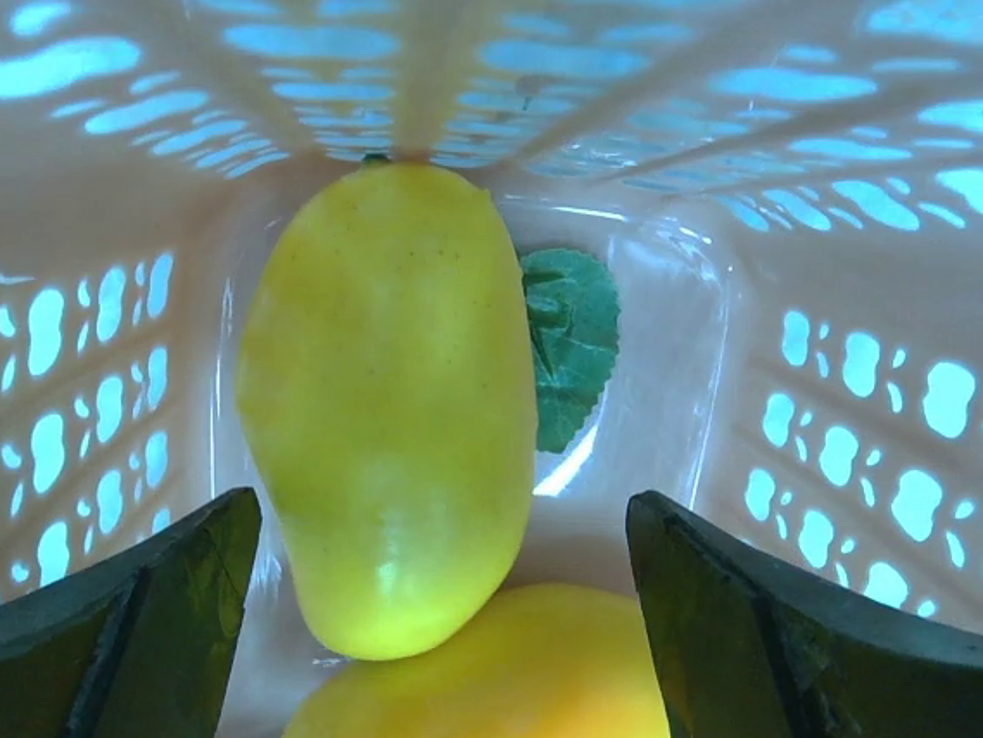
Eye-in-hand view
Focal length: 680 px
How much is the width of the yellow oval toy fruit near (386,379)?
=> 6.4cm
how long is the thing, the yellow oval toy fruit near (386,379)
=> 10.8cm
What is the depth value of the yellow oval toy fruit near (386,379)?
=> 13.2cm
